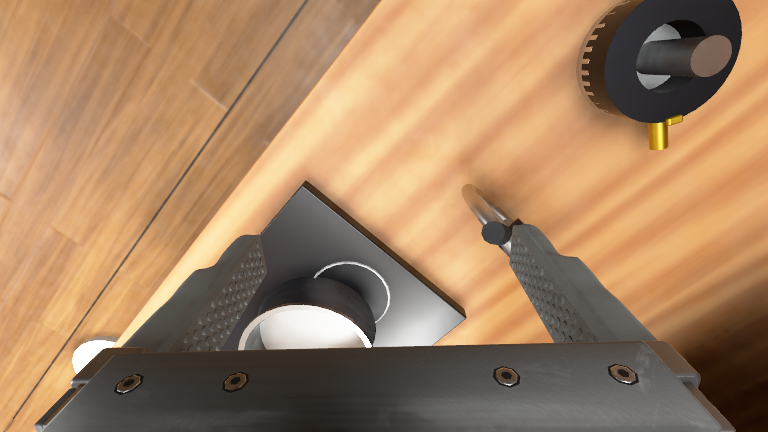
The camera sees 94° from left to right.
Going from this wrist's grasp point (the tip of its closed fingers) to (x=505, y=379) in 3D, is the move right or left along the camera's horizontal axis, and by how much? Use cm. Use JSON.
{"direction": "right", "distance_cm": 2.1}

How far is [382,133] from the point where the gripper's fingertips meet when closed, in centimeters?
21.6

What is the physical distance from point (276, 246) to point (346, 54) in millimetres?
206

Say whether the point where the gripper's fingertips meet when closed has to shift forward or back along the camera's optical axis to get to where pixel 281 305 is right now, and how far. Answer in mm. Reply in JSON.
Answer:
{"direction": "forward", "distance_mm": 192}

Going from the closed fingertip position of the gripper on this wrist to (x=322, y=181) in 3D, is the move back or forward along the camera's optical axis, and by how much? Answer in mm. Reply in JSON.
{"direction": "forward", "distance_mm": 214}

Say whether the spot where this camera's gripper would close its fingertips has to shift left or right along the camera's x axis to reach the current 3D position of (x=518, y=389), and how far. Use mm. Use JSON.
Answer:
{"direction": "right", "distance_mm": 23}

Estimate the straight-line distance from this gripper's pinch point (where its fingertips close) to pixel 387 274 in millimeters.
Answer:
240

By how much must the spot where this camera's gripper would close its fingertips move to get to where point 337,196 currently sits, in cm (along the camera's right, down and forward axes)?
(-5.0, -3.6, 22.0)

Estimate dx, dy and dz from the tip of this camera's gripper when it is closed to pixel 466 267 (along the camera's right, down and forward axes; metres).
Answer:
(0.093, 0.044, 0.250)

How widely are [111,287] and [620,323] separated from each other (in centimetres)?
168.2

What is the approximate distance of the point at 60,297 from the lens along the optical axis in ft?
4.54

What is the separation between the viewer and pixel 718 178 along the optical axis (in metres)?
0.36

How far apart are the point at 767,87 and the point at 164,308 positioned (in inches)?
19.49

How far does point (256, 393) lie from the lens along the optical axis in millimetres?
66

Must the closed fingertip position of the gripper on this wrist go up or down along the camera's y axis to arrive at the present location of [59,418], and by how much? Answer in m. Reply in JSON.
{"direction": "down", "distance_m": 0.020}

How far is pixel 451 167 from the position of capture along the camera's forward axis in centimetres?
36.8

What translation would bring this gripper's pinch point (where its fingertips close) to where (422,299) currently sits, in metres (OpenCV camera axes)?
(0.043, 0.080, 0.247)

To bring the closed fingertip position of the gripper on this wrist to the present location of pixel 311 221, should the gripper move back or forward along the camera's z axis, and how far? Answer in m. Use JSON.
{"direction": "forward", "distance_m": 0.213}

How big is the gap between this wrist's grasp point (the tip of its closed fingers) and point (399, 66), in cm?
22.8

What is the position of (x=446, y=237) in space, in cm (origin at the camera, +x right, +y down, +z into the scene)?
(6.9, 2.4, 39.9)
